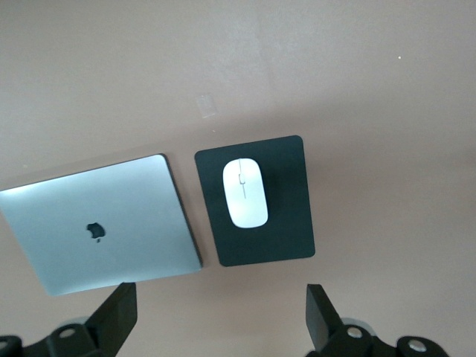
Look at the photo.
### Let's figure out how wide the mouse is. (Unit: centimeters) Number only.
5.8

### Please estimate the real-world length of the mouse, taking its longest visible dimension. (Unit: centimeters) Number only.
11.2

